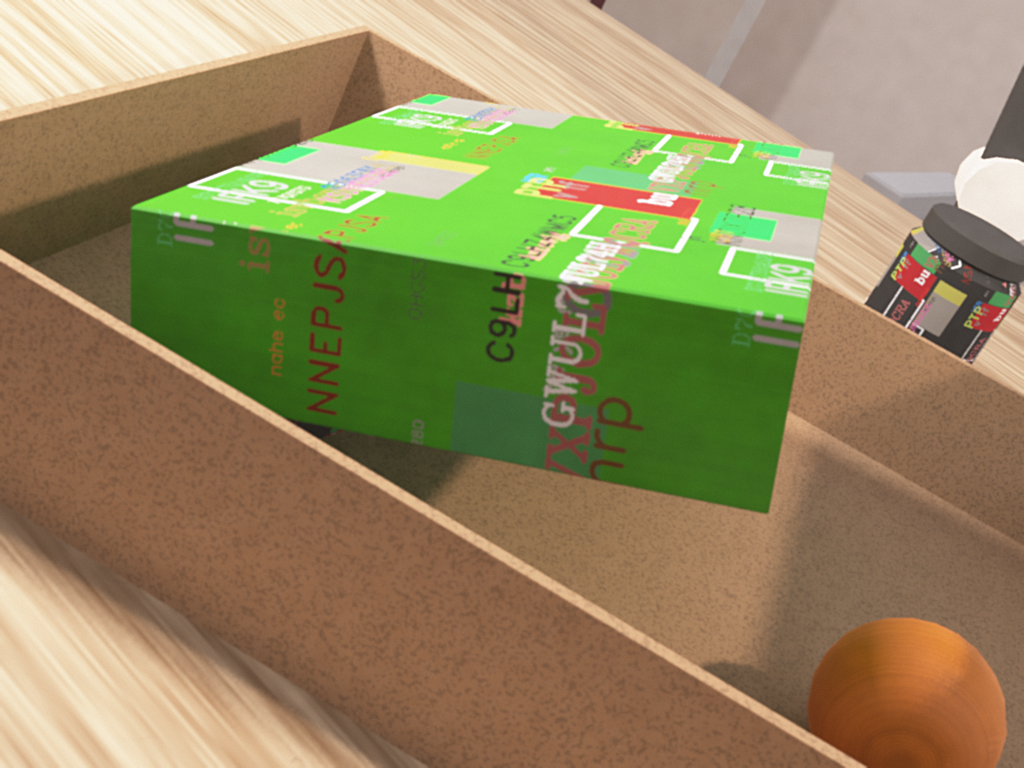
how much farther the spot at x=417, y=89 is than the spot at x=428, y=221 (mm):
323
sensor-to-box at x=505, y=290 distance (mm):
382
the spot at x=971, y=205 z distance from camera (mm):
823
the spot at x=481, y=186 depth estimate (mm):
480
